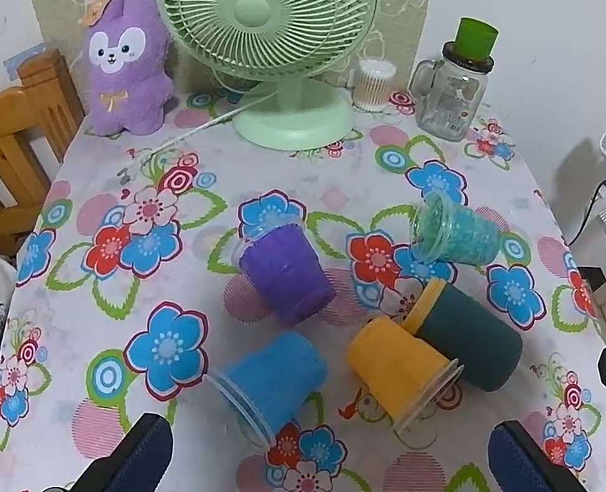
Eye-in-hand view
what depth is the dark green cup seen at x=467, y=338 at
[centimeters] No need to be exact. I'd estimate 30 cm.
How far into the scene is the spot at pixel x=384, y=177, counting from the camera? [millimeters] The spot at pixel x=384, y=177 sits about 479 mm away.
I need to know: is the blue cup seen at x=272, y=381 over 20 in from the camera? nope
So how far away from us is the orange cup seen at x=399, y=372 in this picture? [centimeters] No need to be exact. Close to 27 cm.
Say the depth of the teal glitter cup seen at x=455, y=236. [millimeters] 356 mm from the camera.
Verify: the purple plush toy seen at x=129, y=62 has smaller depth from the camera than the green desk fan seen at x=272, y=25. nope
